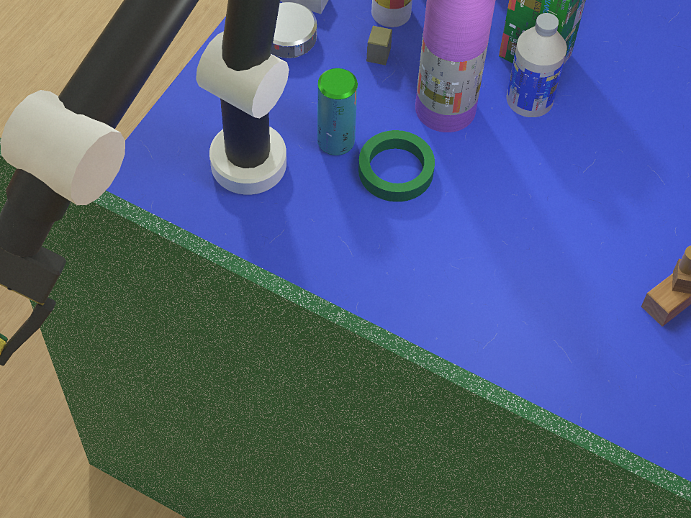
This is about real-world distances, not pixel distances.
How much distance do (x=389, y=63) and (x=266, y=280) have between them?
0.618 m

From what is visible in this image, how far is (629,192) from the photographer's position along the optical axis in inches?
72.36

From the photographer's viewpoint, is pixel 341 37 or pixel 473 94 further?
pixel 341 37

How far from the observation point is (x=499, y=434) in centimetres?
141.4

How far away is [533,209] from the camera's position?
71.62 inches

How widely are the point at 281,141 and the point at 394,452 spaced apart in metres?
0.480

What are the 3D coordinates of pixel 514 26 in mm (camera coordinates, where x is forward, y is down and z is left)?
(1891, -332, -241)

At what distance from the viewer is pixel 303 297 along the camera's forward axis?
1425 millimetres

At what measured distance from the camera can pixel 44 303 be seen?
1.371 metres

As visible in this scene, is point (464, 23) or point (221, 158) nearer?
point (464, 23)

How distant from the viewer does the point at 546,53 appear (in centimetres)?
179.6

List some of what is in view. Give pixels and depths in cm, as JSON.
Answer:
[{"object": "bottle", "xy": [537, 67], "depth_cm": 181.0}]

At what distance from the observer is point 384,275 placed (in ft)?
5.771

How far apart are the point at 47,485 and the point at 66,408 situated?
0.150 meters

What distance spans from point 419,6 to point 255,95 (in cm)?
47.2

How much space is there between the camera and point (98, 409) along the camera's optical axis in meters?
2.068

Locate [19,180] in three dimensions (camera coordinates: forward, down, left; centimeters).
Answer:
(127.3, -7.6, 31.3)
